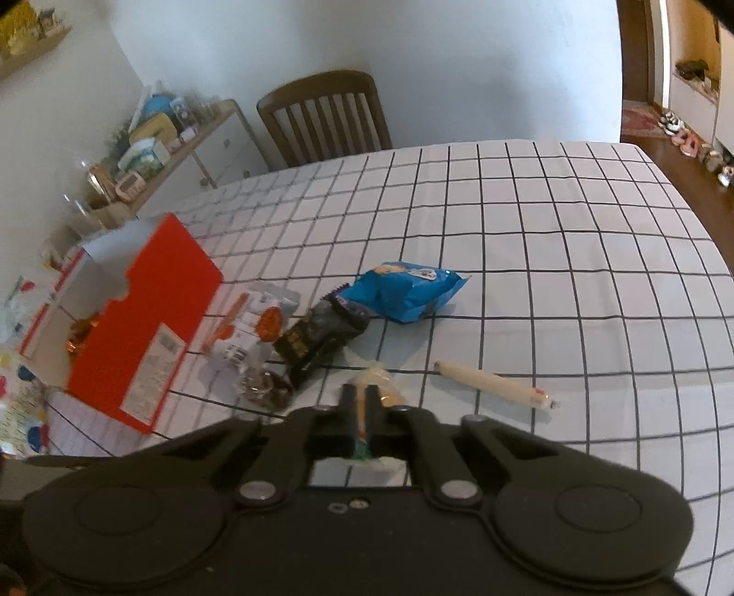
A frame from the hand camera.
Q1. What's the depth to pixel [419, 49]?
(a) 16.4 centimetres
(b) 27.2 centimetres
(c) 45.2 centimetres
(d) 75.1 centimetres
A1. d

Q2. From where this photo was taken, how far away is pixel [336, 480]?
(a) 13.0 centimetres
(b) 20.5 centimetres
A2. b

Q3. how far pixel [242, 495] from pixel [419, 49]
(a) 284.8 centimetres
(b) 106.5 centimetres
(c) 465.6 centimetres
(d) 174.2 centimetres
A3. b

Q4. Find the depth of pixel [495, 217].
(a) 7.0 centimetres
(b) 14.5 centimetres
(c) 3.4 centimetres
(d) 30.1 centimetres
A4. d

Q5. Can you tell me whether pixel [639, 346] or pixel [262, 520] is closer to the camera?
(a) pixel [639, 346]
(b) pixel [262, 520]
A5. b

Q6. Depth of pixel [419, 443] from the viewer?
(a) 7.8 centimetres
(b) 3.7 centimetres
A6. a

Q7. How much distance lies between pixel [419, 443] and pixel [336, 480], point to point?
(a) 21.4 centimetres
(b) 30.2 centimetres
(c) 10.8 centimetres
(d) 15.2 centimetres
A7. d

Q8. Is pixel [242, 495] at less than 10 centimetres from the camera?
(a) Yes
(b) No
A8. a

